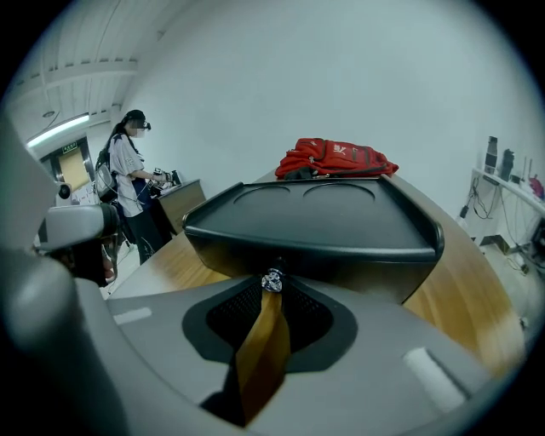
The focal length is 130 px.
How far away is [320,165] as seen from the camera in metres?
0.45

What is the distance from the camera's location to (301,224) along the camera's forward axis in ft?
0.38

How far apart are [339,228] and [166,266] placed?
0.25m

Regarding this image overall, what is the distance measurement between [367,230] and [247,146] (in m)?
1.00

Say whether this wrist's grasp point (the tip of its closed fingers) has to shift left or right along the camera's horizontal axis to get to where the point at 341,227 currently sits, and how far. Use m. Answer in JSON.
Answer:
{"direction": "right", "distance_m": 0.066}

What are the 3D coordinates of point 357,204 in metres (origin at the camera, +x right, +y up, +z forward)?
(0.088, 0.011, 0.121)

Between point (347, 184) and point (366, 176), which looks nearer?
point (347, 184)

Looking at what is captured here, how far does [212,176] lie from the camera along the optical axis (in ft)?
3.85

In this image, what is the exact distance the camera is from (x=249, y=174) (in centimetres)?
101.6

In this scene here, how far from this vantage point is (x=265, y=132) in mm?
797

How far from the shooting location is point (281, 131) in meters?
0.76

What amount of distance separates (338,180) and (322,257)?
0.409 feet

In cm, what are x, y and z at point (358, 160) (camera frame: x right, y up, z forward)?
(32.6, 21.1, 42.3)

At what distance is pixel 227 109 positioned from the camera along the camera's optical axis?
0.78 m

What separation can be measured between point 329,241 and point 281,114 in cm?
89.6

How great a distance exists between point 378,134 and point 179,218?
168.6cm

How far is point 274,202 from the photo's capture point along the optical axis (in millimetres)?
148

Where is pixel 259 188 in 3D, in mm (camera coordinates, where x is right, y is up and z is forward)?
(-22, 41, 197)

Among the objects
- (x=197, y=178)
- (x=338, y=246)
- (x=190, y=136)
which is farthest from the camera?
(x=197, y=178)

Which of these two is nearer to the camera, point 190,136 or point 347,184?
point 347,184

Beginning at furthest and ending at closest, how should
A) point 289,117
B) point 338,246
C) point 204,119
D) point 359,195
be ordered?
point 204,119, point 289,117, point 359,195, point 338,246

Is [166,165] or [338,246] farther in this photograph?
[166,165]

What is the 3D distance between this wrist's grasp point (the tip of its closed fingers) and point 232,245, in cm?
4.2

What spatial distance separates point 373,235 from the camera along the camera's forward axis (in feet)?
0.26

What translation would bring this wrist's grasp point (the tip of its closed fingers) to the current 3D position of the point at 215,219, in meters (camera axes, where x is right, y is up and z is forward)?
(-0.059, 0.048, 0.035)

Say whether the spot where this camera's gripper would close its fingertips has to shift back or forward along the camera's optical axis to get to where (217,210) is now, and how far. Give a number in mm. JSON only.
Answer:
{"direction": "forward", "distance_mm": 49}

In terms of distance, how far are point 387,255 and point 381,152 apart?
86.3 centimetres
